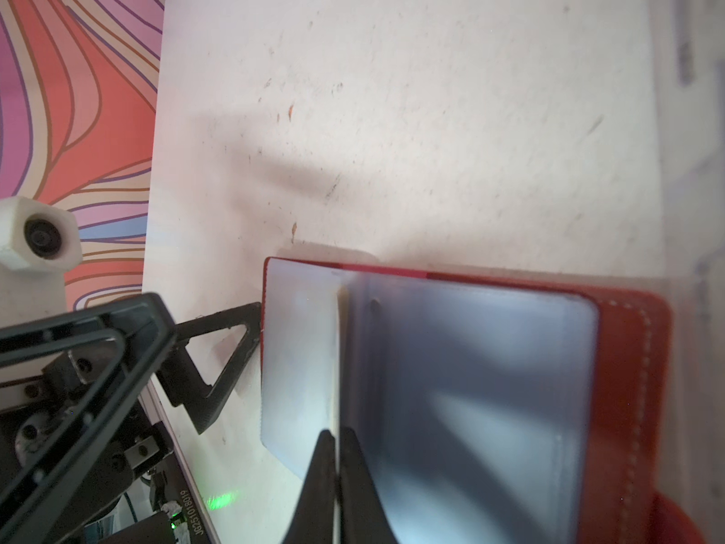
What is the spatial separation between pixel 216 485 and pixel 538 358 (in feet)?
0.841

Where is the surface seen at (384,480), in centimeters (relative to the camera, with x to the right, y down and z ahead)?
(0.7, 6.7, 10.7)

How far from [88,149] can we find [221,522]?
1.394 feet

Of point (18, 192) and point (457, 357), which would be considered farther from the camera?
point (18, 192)

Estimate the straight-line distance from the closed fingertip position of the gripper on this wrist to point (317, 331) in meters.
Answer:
0.043

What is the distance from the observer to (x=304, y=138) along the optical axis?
15.8cm

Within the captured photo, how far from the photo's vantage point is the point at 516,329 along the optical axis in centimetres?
8.3

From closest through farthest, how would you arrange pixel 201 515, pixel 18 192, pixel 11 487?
pixel 11 487, pixel 201 515, pixel 18 192

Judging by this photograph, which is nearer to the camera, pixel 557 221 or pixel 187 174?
pixel 557 221

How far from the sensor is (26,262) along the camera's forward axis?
0.126m

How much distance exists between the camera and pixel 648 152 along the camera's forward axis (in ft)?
0.249

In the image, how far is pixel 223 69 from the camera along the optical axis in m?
0.226

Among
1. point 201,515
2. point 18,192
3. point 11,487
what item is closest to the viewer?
point 11,487

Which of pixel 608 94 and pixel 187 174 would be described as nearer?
pixel 608 94

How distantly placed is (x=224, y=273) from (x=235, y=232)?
3.2 centimetres

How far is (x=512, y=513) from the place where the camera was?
0.273 ft

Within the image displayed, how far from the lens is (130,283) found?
0.429 meters

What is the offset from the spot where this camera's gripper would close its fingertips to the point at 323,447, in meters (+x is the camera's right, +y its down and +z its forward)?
(0.000, -0.006, -0.012)

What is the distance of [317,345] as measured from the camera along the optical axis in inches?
4.98

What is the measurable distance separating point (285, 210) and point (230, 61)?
0.450 feet

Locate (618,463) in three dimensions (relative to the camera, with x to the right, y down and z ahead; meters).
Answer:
(0.056, 0.040, 0.074)

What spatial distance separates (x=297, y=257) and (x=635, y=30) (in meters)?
0.137

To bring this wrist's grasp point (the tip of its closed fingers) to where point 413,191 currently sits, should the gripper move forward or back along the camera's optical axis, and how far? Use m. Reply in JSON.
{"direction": "forward", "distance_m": 0.020}

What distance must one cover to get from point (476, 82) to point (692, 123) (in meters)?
0.052

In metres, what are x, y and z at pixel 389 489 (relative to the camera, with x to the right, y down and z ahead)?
(0.009, 0.069, 0.105)

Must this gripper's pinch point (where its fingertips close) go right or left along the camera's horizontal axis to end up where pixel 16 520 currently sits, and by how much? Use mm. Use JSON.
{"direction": "left", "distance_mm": 75}

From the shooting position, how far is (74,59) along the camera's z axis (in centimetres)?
32.3
